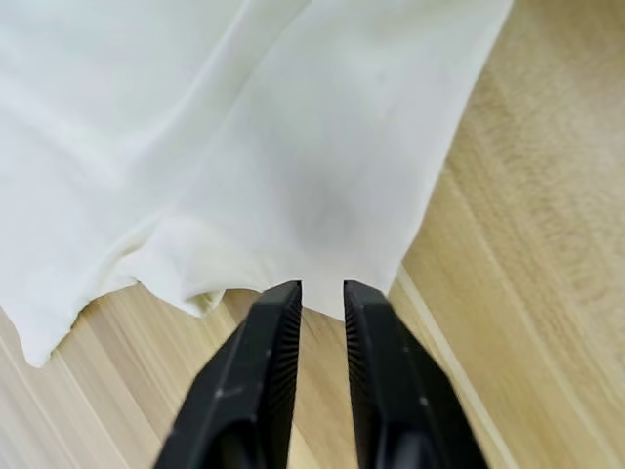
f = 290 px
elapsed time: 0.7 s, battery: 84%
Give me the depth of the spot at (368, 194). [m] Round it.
0.10
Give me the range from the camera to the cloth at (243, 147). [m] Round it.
0.12
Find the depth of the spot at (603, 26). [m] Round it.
0.07
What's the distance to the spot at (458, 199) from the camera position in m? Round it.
0.10
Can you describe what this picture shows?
A black two-fingered gripper is held over a wooden surface, close to the edge of a loosely spread white cloth.
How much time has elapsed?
0.7 s
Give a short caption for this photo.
Gripper above a white cloth
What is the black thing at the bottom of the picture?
A two-fingered gripper
